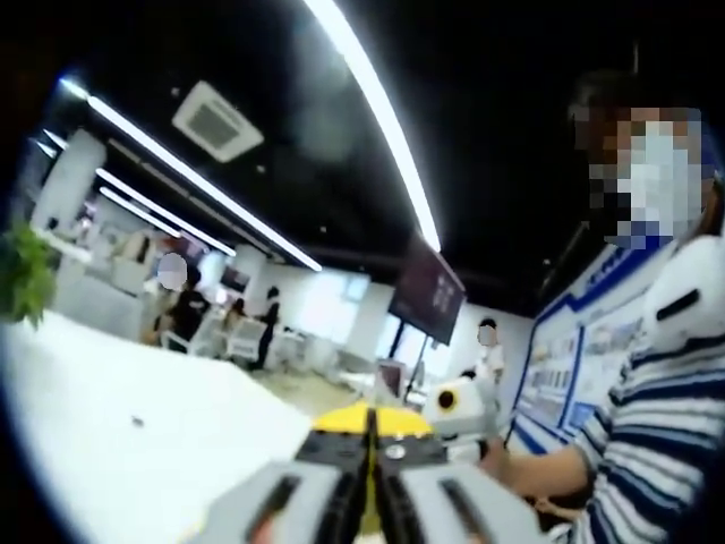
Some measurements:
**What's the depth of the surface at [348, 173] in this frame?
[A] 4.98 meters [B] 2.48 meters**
B

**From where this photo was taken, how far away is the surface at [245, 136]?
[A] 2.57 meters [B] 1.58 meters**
B

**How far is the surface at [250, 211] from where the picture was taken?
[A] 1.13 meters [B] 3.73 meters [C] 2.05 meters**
B

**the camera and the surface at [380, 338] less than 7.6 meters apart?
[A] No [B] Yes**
B

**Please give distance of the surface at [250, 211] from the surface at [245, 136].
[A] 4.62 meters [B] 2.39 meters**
B

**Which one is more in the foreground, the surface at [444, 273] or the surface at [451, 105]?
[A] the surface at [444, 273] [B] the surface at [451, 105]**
A

